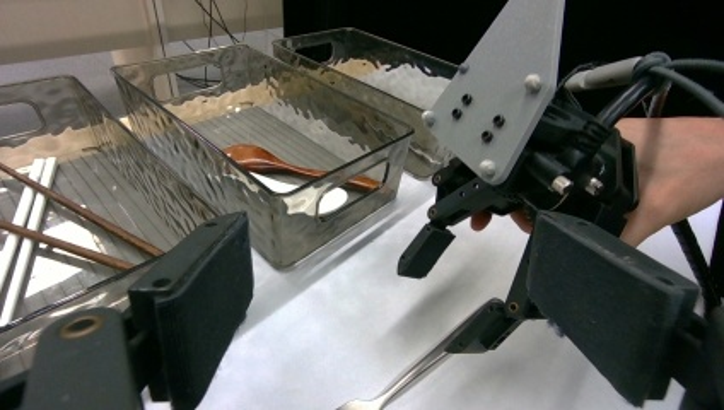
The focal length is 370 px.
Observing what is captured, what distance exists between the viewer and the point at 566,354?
261mm

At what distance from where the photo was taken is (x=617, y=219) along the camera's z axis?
16.5 cm

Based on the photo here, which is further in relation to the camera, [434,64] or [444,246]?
[434,64]

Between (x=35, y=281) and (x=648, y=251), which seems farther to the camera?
(x=648, y=251)

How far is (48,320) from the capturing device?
16.0cm

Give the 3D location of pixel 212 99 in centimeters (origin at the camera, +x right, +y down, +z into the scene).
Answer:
(-18.1, -12.8, 44.8)

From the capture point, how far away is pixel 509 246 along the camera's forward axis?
1.119 ft

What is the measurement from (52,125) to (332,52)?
36.1cm

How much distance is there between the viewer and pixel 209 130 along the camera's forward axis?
1.396 ft

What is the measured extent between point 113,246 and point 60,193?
89mm

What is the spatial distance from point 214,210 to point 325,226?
0.312 ft

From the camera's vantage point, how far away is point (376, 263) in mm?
305

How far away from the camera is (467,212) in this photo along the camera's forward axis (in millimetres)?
220

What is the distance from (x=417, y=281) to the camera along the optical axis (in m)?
0.297

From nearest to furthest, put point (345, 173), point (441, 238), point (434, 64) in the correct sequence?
point (441, 238) → point (345, 173) → point (434, 64)

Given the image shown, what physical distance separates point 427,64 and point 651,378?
492mm

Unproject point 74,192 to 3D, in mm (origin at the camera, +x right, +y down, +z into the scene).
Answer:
(-250, -12, 320)
